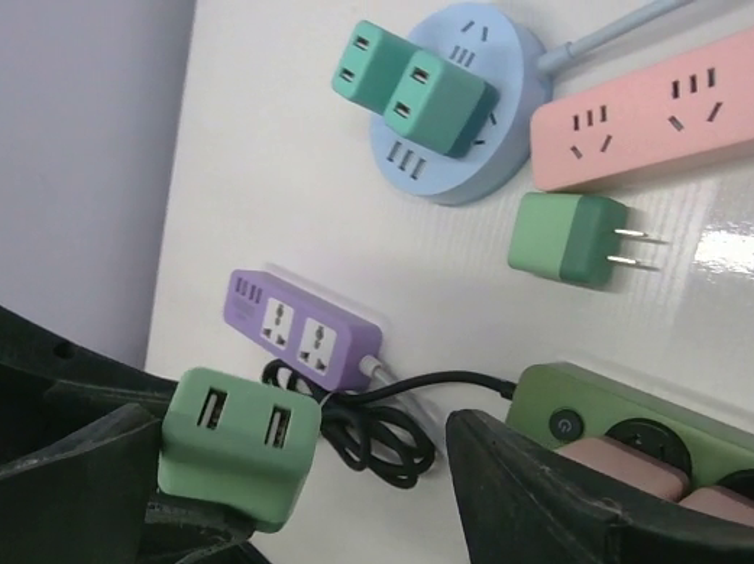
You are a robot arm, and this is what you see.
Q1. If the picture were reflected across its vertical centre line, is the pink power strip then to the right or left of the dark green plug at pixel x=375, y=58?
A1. left

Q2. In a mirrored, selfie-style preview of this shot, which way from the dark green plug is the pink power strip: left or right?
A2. left

